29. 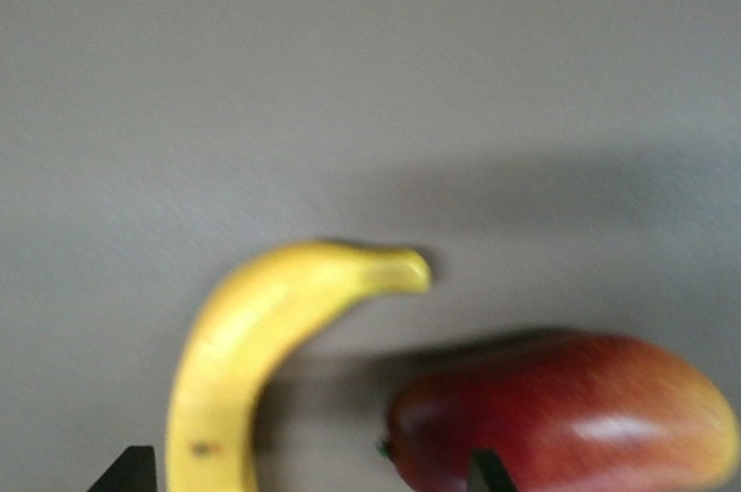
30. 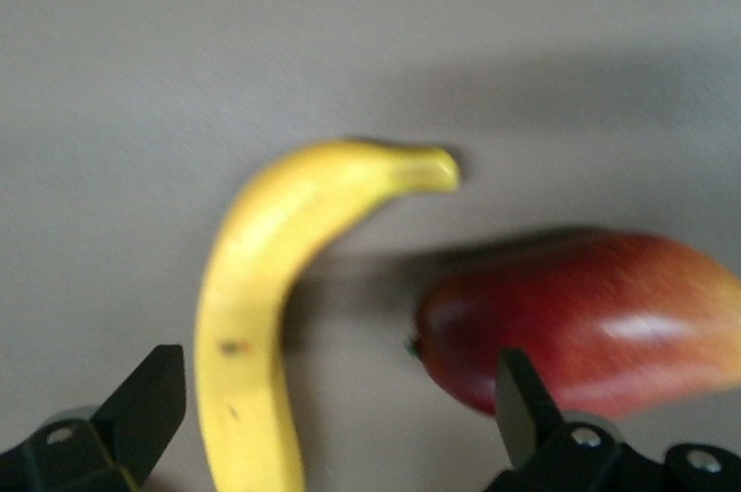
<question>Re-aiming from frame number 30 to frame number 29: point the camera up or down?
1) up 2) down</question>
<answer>1) up</answer>
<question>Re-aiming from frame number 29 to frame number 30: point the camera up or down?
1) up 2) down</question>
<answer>2) down</answer>
